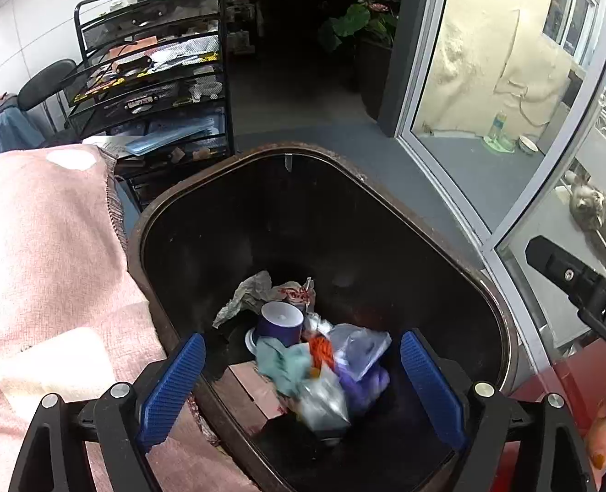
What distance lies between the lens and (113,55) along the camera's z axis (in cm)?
37.6

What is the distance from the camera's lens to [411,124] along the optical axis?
1.36m

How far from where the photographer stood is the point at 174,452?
0.09m

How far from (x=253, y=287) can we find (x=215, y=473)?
296mm

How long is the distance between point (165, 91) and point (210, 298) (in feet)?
1.37

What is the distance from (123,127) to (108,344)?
748mm

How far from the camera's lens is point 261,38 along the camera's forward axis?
254.1cm

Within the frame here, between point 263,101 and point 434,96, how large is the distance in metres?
1.13

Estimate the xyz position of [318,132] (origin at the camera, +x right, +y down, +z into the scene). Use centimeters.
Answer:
(8.8, -64.2, 150.9)

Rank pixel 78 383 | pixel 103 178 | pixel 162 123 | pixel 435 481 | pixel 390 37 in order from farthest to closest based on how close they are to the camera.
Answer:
pixel 390 37 → pixel 162 123 → pixel 103 178 → pixel 435 481 → pixel 78 383

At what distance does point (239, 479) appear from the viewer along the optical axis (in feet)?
0.33

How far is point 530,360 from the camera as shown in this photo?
740mm

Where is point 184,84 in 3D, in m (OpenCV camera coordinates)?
(-0.240, -0.330, 0.467)

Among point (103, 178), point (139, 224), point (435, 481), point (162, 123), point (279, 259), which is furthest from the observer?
point (162, 123)

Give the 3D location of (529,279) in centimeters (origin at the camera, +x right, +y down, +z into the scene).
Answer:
(88.1, 12.1, 82.7)

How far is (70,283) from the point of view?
133 millimetres

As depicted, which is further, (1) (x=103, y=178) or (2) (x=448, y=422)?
(1) (x=103, y=178)

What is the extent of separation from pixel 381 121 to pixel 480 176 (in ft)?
2.14

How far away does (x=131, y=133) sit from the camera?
0.58 m

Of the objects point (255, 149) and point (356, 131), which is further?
point (356, 131)

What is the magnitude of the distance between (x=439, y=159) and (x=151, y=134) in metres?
1.32

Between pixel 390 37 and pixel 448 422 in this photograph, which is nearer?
pixel 448 422

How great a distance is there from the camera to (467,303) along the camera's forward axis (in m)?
0.20
